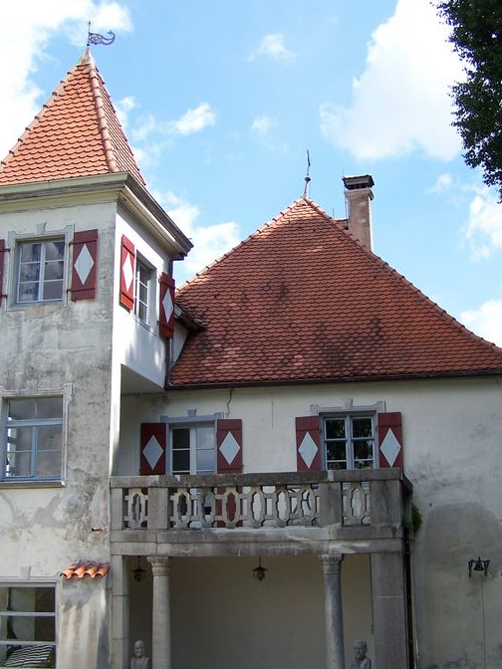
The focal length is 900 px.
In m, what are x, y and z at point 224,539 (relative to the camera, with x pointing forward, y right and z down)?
(12.51, -0.37, 2.86)

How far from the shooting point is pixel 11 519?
523 inches

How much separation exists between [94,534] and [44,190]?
213 inches

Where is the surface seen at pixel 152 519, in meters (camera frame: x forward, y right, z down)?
(12.78, -1.40, 2.64)

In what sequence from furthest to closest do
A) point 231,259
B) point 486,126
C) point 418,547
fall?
point 231,259, point 418,547, point 486,126

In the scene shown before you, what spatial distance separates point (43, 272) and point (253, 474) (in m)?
4.80

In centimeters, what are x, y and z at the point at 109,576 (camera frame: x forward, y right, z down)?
(1266, -201, 344)

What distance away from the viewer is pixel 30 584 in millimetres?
13006

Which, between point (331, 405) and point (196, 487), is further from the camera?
point (331, 405)

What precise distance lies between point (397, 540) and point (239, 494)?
2.30m

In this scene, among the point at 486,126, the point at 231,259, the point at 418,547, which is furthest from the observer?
the point at 231,259

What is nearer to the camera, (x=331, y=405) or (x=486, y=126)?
(x=486, y=126)

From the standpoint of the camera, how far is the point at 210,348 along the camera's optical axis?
16464 millimetres

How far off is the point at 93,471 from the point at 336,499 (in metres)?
3.61

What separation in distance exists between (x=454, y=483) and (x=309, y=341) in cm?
354

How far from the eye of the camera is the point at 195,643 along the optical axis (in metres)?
15.3

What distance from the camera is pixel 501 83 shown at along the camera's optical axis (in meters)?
11.9

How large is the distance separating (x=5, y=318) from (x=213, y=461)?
4.34m

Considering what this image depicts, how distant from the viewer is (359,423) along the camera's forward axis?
15474mm

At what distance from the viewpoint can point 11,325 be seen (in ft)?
46.2

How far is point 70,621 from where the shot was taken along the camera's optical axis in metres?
12.5

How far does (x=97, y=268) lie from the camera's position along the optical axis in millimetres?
13895

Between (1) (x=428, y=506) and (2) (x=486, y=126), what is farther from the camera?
(1) (x=428, y=506)
